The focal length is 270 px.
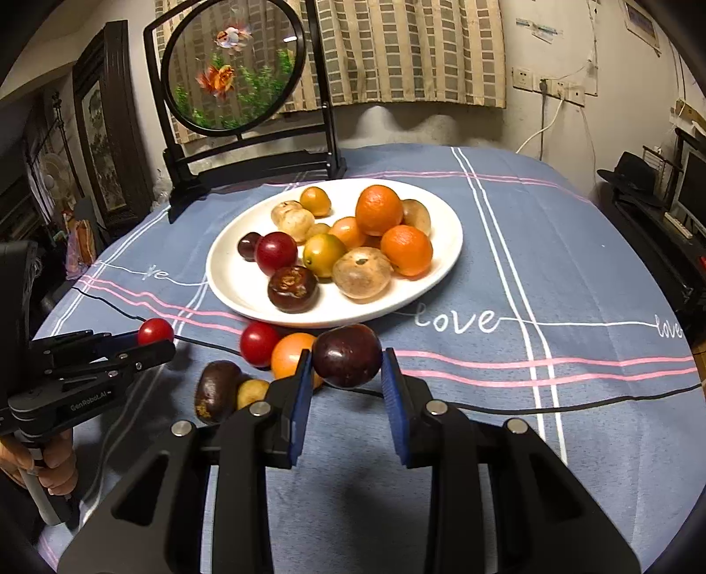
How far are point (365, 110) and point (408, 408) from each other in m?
1.070

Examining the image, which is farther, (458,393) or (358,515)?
(458,393)

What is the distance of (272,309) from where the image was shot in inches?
8.48

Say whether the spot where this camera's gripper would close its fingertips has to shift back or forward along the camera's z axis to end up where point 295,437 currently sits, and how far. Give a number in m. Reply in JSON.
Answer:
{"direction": "back", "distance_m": 0.059}

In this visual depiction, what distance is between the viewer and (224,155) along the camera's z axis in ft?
3.613

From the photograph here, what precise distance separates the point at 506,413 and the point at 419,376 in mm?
62

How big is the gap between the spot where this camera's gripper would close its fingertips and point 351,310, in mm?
82

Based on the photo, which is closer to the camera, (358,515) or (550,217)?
(358,515)

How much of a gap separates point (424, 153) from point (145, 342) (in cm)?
52.6

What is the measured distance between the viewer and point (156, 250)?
1.199 feet

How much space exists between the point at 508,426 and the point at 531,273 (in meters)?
0.194

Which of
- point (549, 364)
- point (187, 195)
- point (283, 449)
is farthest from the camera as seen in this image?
point (187, 195)

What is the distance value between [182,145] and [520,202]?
1505 mm

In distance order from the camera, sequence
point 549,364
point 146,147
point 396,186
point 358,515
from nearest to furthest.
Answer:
point 358,515, point 549,364, point 396,186, point 146,147

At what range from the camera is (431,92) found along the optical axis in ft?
2.392

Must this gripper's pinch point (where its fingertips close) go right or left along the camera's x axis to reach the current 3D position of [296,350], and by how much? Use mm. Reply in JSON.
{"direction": "left", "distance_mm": 32}

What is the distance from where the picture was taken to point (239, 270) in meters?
0.262

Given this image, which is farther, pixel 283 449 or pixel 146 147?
pixel 146 147

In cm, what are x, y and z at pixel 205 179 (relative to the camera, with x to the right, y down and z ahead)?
(-29.7, -22.4, 47.1)

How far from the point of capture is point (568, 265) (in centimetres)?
20.1

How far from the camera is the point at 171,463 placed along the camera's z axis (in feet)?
0.154

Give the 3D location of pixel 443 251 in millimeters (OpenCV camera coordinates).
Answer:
(83, -33, 229)

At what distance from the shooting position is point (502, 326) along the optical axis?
0.171 meters

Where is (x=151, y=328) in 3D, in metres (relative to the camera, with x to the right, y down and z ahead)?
(-0.154, 0.031, 0.167)

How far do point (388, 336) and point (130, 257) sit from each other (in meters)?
0.448

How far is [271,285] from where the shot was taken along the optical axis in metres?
0.208

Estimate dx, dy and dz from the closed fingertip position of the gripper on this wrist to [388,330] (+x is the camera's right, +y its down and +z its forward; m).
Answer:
(0.027, -0.006, 0.064)
